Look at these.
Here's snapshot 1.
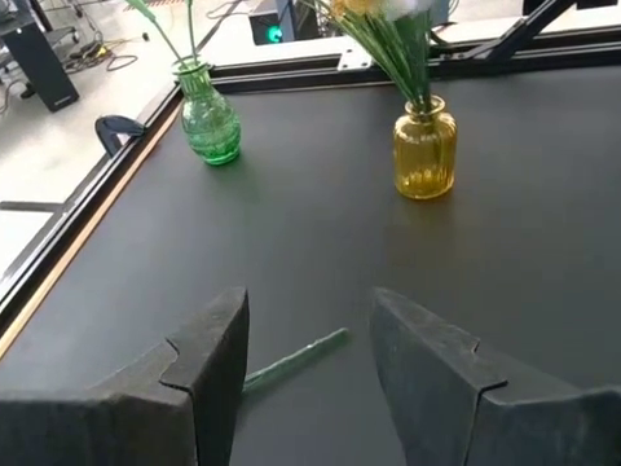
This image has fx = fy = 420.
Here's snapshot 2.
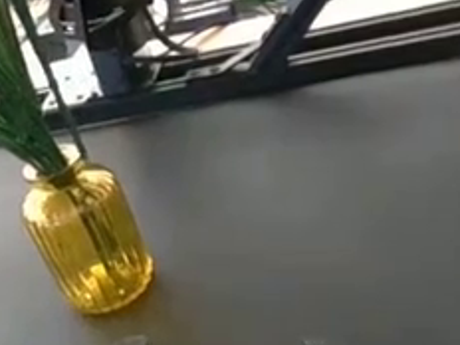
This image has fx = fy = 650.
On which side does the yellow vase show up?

Left.

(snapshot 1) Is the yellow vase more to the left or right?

Right.

